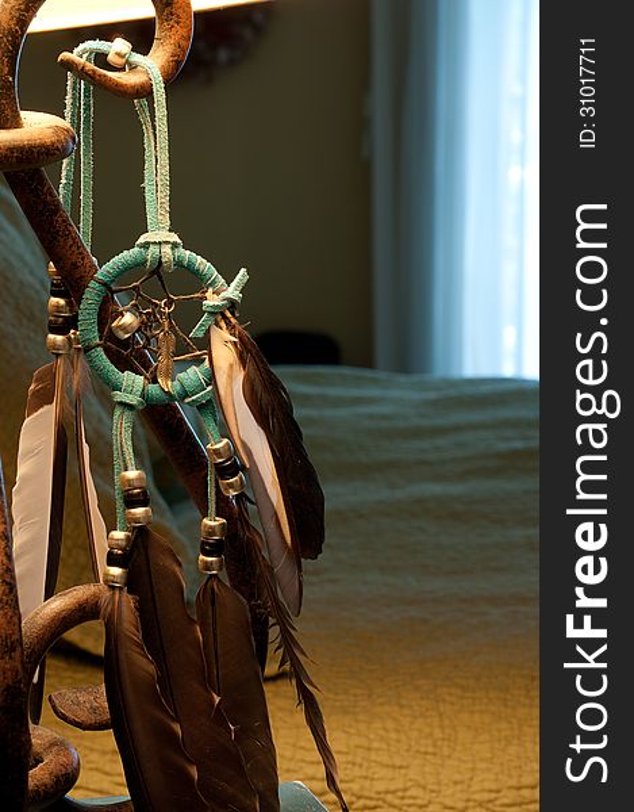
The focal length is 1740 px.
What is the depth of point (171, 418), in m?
0.646
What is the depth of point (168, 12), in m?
0.612
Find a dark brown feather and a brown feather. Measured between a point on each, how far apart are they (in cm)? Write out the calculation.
Dark brown feather: at (37, 399), depth ≈ 64.3 cm
Brown feather: at (50, 481), depth ≈ 64.4 cm
Offset across the image ≈ 3.0 cm
Depth offset = 64.4 − 64.3 = 0.1 cm
Straight-line distance = √(offset across the image² + depth offset²) = √(3.0² + 0.1²) = 3.0 cm
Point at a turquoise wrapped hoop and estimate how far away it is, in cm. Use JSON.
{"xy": [95, 306], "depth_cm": 60.2}
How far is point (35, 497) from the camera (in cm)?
64.7
